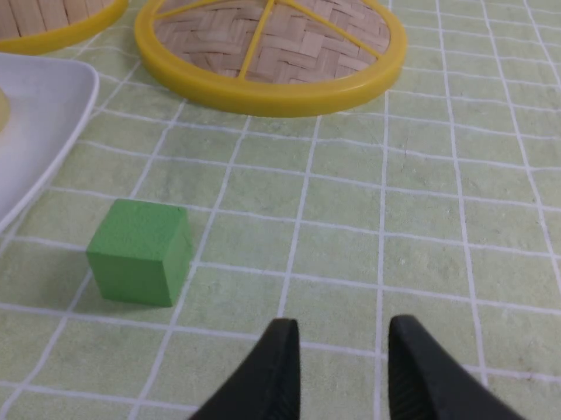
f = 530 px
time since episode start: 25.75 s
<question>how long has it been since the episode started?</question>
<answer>25.75 seconds</answer>
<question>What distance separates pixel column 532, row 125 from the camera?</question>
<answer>38.1 cm.</answer>
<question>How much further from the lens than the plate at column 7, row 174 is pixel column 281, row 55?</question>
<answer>7.7 cm.</answer>
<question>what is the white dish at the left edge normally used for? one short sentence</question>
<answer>it's normally used for holding or serving food.</answer>
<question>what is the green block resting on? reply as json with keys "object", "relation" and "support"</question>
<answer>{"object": "green block", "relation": "on", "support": "pale green surface with white grid lines"}</answer>
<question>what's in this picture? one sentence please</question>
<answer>a gripper's dark fingers reach over a pale green surface with a grid of white lines, where there's a green block, part of a white dish and some round woven items with yellow rims.</answer>
